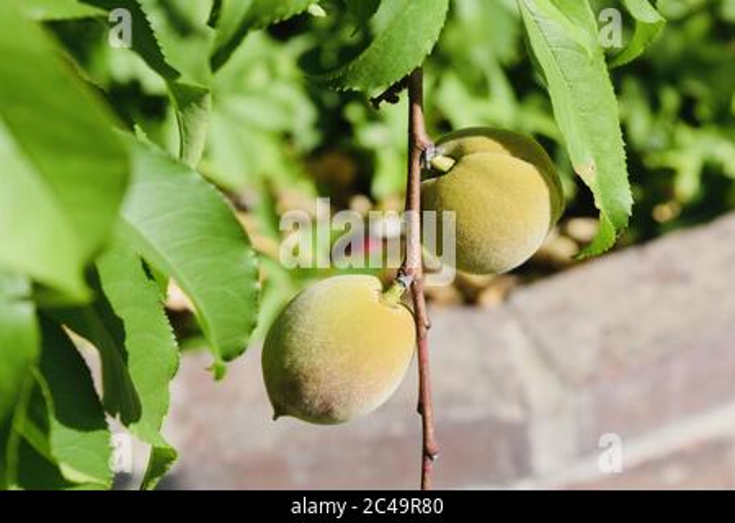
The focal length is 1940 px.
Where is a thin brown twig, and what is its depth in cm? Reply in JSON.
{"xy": [415, 268], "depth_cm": 57.9}
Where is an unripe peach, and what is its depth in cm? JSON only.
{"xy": [337, 350], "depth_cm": 58.2}
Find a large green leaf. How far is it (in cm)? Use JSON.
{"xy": [129, 347], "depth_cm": 53.1}
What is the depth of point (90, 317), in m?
0.526
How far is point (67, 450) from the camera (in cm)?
52.1
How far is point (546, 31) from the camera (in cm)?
56.9
